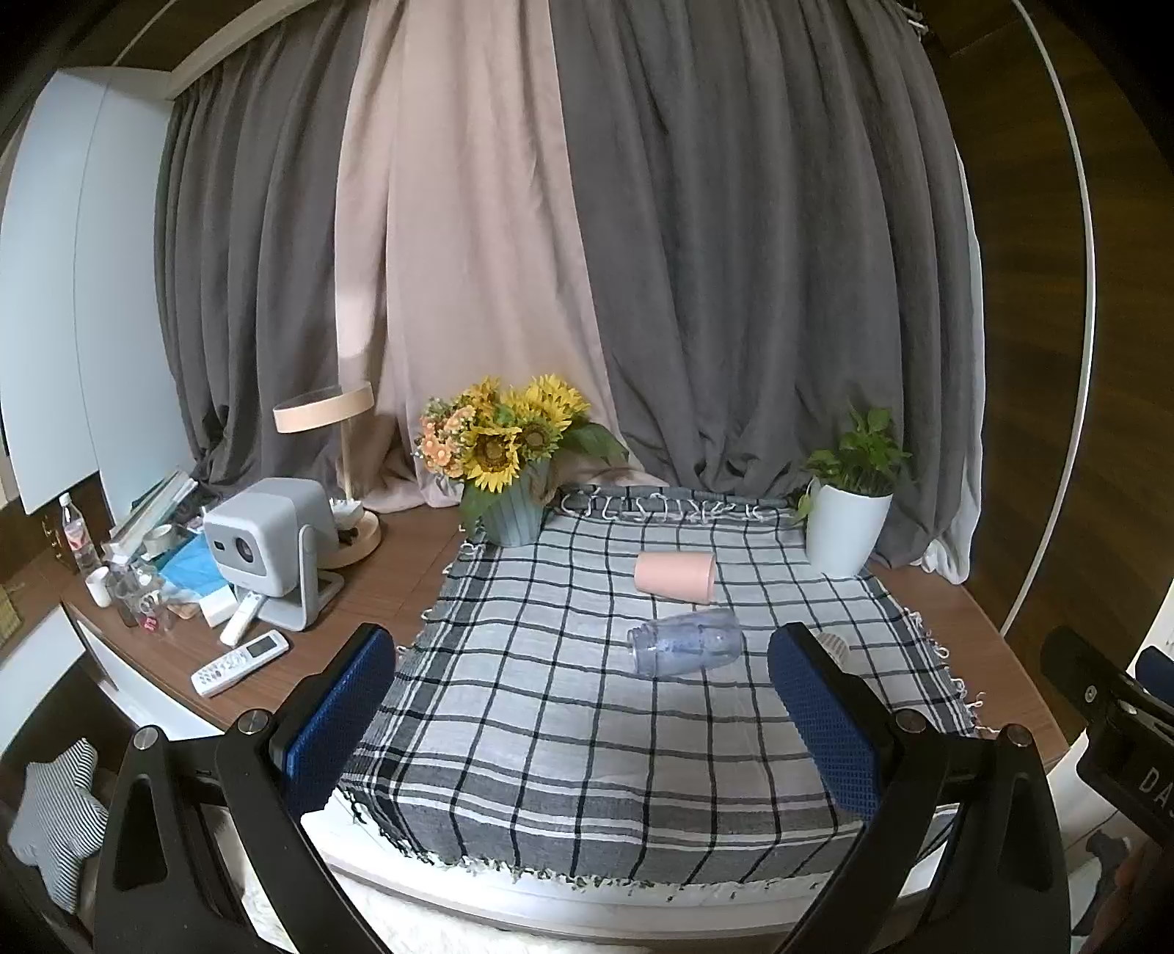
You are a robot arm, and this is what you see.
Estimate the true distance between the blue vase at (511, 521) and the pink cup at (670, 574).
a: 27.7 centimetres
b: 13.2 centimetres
a
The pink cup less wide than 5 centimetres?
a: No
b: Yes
a
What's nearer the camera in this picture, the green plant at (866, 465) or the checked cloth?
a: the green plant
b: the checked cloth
b
